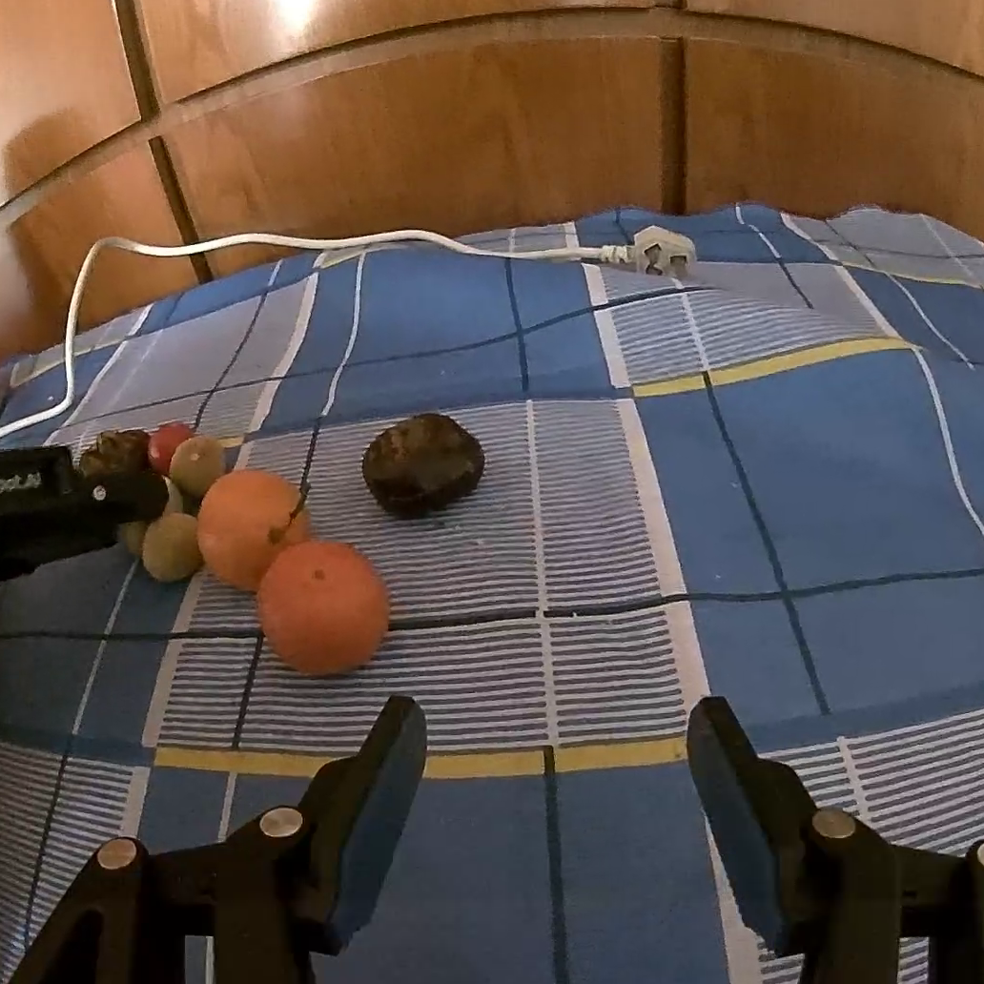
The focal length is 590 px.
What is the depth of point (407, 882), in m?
0.124
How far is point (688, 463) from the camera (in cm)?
21.1
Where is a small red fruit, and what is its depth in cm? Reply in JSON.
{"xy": [168, 434], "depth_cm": 22.1}
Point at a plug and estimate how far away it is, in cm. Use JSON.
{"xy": [661, 253], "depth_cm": 29.1}
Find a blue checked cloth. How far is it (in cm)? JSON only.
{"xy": [856, 481], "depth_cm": 20.1}
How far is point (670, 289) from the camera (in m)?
0.245
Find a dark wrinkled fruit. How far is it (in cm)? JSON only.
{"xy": [422, 464], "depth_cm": 19.4}
